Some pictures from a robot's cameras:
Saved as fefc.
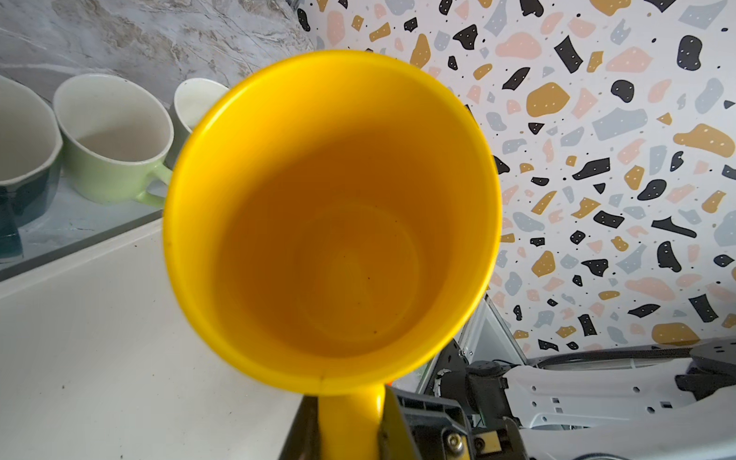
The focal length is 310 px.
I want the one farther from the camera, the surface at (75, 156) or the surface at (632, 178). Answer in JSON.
{"value": "surface at (632, 178)"}

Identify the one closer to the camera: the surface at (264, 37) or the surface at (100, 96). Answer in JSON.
{"value": "surface at (100, 96)"}

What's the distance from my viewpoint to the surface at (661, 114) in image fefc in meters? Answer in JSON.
{"value_m": 0.538}

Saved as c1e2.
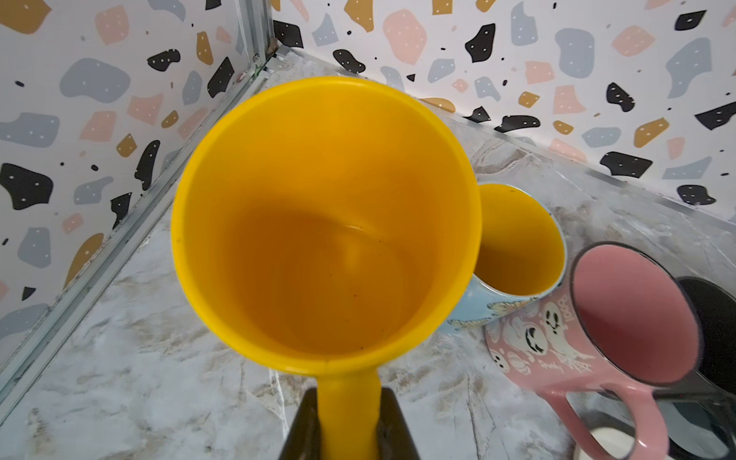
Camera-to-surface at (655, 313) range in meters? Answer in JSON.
{"value_m": 0.228}

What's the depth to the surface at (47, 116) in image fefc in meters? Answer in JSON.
{"value_m": 0.218}

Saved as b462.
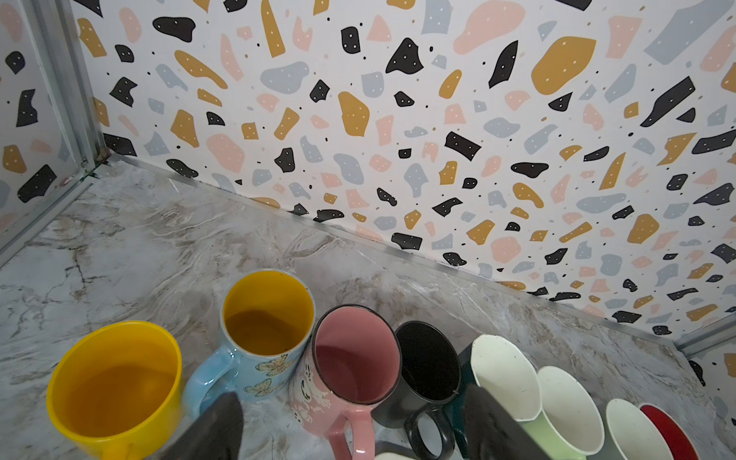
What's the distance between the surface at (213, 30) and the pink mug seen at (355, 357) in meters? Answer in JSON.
{"value_m": 0.398}

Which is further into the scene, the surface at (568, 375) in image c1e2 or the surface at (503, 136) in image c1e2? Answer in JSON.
{"value": "surface at (503, 136) in image c1e2"}

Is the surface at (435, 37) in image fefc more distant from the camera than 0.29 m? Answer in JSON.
{"value": true}

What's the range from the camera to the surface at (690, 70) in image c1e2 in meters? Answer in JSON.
{"value_m": 0.339}

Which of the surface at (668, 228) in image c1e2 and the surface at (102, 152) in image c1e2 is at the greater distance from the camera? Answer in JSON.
{"value": "surface at (668, 228) in image c1e2"}

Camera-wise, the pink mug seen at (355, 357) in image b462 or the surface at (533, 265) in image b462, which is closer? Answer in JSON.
{"value": "pink mug seen at (355, 357) in image b462"}

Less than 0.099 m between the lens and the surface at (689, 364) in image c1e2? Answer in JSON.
{"value": false}

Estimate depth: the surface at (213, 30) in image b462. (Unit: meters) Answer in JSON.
{"value_m": 0.369}

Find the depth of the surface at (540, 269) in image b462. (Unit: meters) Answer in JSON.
{"value_m": 0.612}

